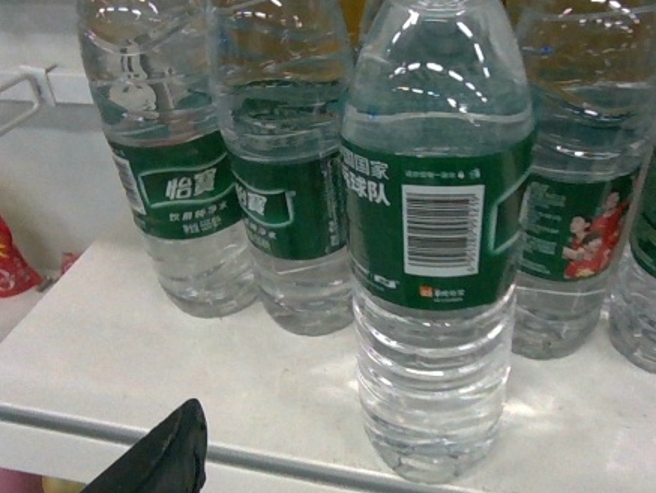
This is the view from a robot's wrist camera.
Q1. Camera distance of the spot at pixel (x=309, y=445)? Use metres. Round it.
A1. 0.29

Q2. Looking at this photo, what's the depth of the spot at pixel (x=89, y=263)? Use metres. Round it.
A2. 0.42

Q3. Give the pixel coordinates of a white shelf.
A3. (x=176, y=355)

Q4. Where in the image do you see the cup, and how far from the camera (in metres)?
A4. No cup visible.

